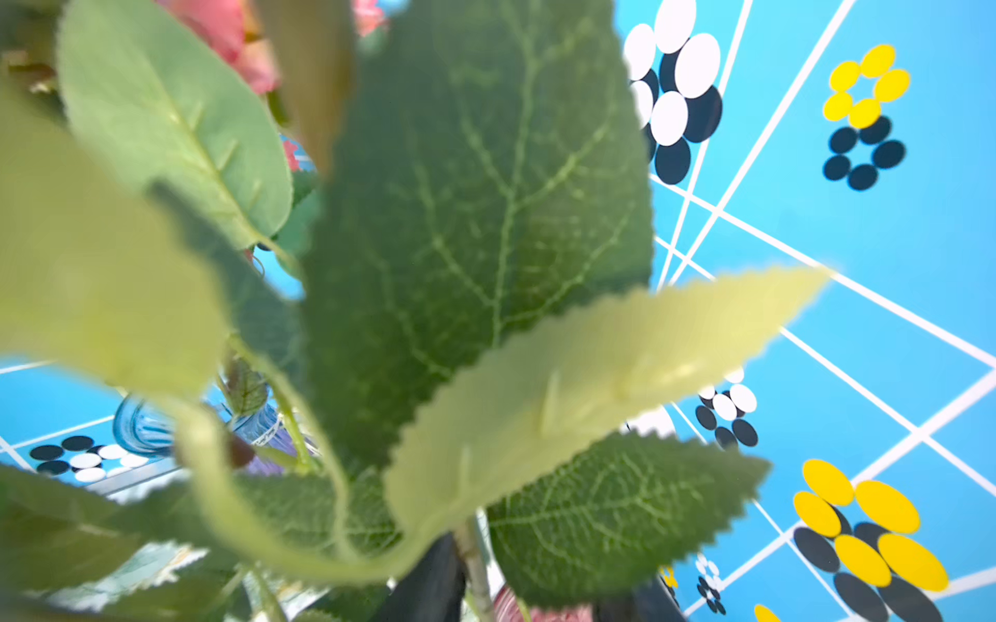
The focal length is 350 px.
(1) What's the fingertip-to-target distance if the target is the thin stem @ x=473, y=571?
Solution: 2.1 cm
